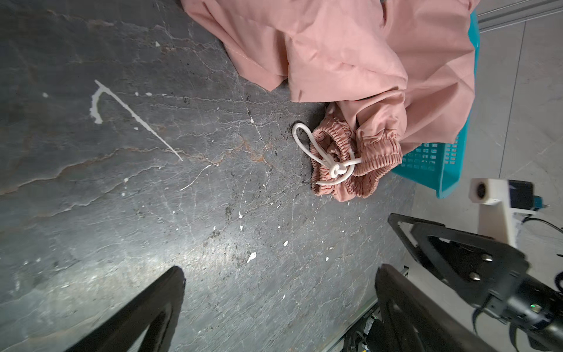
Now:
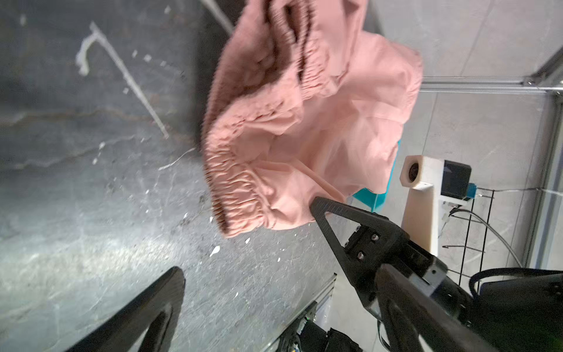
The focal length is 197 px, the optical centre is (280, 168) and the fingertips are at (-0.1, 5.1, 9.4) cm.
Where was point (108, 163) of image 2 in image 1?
[134, 194]
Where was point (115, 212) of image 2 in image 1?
[149, 234]
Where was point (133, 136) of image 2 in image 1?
[151, 166]
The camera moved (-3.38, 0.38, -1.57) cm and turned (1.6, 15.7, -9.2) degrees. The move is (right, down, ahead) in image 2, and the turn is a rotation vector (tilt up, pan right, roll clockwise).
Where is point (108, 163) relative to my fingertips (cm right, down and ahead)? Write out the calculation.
Same point in image 1: (134, 194)
Lens distortion: small
With the camera's turn undone = (134, 194) rotated by (-1.6, -15.7, 9.2) degrees = (21, 172)
Parallax in x = 21 - 108 = -87 px
Pixels from centre = 21 - 280 = -259 px
Depth = (focal length * move right - pixels from centre * move ahead) / parallax = (197 * (-3.38) - (-259) * (-1.57)) / (-87) = (-665.86 - 406.63) / (-87) = -1072.49 / (-87) = 12.3 cm
Right of the camera = (x - centre x) * depth / focal length = (108 - 280) * 12.3 / 197 = -10.7 cm
Down from the camera = (y - centre y) * depth / focal length = (163 - 168) * 12.3 / 197 = -0.3 cm
From the fingertips = (right, down, depth) - fingertips = (-10.7, -0.3, 12.3) - (-0.1, 5.1, 9.4) = (-10.6, -5.4, 2.9) cm
If I closed now, would that point be between the fingertips? no
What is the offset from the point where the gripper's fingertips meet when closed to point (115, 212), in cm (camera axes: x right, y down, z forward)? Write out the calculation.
Same point in image 1: (149, 234)
Lens distortion: small
With the camera's turn undone = (149, 234) rotated by (-1.6, -15.7, 9.2) degrees = (35, 227)
Parallax in x = 35 - 115 = -80 px
Pixels from centre = 35 - 280 = -245 px
Depth = (focal length * move right - pixels from centre * move ahead) / parallax = (197 * (-3.38) - (-245) * (-1.57)) / (-80) = (-665.86 - 384.65) / (-80) = -1050.51 / (-80) = 13.1 cm
Right of the camera: about -11.0 cm
Down from the camera: about 2.7 cm
From the fingertips = (right, down, depth) - fingertips = (-11.0, 2.7, 13.1) - (-0.1, 5.1, 9.4) = (-10.9, -2.4, 3.7) cm
If I closed now, would that point be between the fingertips? no
